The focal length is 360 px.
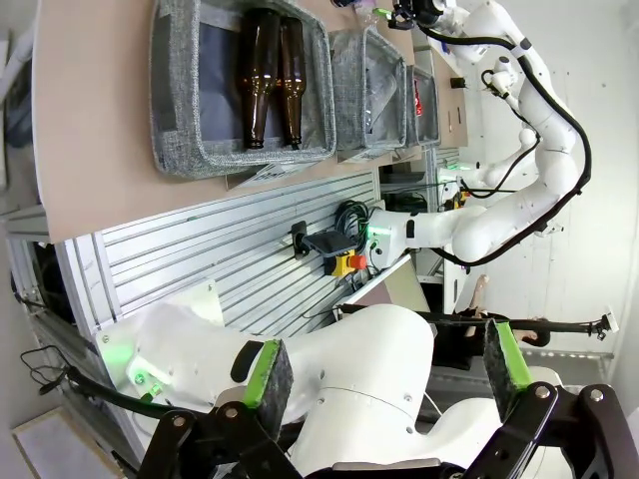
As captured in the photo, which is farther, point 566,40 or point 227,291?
point 566,40

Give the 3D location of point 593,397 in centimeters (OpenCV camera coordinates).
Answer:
(8.4, 4.7, 8.1)

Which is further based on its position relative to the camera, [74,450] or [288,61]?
[74,450]

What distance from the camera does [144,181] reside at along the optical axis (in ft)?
1.152

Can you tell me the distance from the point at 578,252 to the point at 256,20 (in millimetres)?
3289

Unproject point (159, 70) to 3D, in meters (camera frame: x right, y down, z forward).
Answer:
(-0.167, -0.182, 0.323)

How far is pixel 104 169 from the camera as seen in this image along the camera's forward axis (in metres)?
0.308

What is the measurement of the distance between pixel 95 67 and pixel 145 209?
161mm

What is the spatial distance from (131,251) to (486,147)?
311.7 cm

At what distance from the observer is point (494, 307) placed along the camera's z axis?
127.45 inches

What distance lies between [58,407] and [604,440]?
157.8cm

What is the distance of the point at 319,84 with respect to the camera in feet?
1.760

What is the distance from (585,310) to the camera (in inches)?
107.10

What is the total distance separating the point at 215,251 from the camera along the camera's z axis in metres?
0.631

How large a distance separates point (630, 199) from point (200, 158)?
338.7cm

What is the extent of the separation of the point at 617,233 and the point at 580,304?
0.766 metres

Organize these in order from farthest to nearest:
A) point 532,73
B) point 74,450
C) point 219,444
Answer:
point 74,450, point 532,73, point 219,444

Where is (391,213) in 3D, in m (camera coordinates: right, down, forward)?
(0.236, -0.104, 1.161)

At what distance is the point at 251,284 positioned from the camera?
0.722 m

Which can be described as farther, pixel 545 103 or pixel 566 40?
pixel 566 40

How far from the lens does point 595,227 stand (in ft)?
8.205

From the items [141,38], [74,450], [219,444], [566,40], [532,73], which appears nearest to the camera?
[219,444]

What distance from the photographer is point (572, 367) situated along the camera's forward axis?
2905 mm
